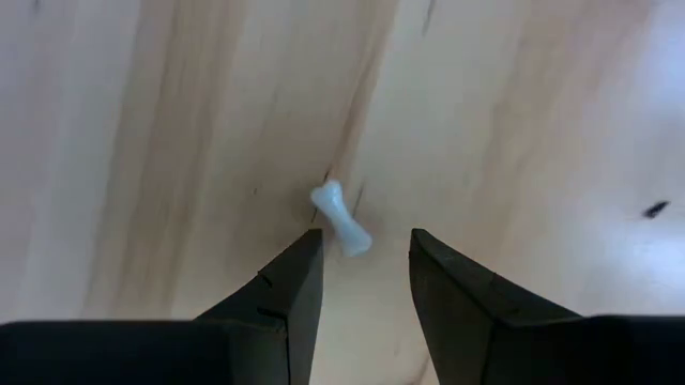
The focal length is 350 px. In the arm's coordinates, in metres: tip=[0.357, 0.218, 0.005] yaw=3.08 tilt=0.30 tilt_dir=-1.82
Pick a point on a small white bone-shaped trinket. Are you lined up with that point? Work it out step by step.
Small white bone-shaped trinket: at (340, 218)
Going straight down, the gripper lands at: (370, 246)
Offset right in the picture ≈ -0.011 m
Offset up in the picture ≈ 0.009 m
Picture right, in the arm's axes = (cos(yaw), sin(yaw)) = (cos(3.08), sin(3.08)) = (-0.998, 0.062)
Picture up, in the arm's axes = (-sin(yaw), cos(yaw)) = (-0.062, -0.998)
Move = offset right * picture right + offset up * picture up = -0.011 * (-0.998, 0.062) + 0.009 * (-0.062, -0.998) = (0.010, -0.010) m
Target = tip + move = (0.357, 0.218) + (0.010, -0.010) = (0.367, 0.208) m
Length of the move = sqrt(0.010^2 + (-0.010)^2) = 0.014 m
Lined up (within 0.02 m)? 0.014 < 0.02, so yes
